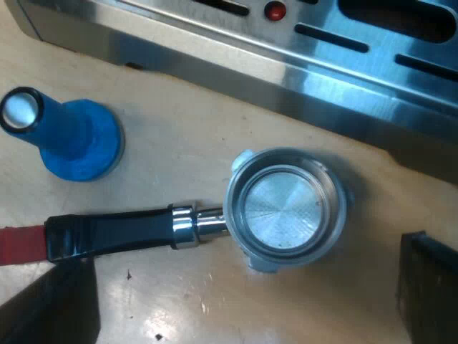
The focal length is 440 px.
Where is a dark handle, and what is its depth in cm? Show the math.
Location: (74, 236)
Edges: (46, 240), (172, 226)
Apparent size = √((172 − 46)² + (240 − 226)²) = 127 px
True size ≈ 7.0 cm
Depth = focal length × true size ÷ apparent size = 440 × 7.0 ÷ 127 = 24.3 cm
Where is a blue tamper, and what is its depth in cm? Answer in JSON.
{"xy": [76, 134], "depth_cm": 24.1}
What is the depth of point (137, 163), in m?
0.272
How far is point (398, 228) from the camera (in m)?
0.245
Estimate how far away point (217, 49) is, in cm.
22.0
